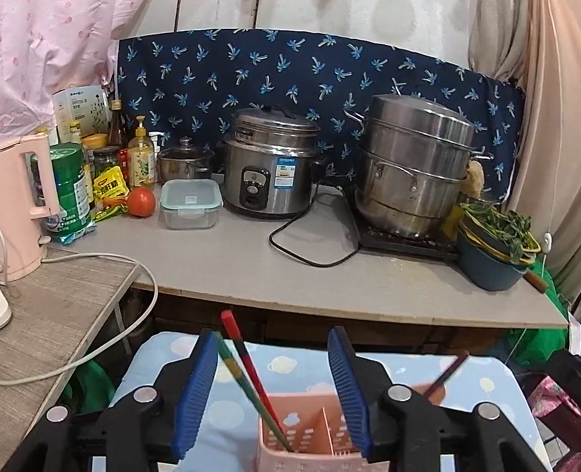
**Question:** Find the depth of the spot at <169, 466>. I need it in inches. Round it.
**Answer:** 11 in

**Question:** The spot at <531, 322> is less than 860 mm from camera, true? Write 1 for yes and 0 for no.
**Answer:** 1

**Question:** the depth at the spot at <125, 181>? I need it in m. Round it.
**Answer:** 0.83 m

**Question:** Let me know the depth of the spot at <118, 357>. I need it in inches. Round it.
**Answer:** 23 in

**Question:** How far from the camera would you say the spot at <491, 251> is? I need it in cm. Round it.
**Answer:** 60 cm

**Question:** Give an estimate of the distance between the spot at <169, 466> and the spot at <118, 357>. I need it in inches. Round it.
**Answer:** 15 in

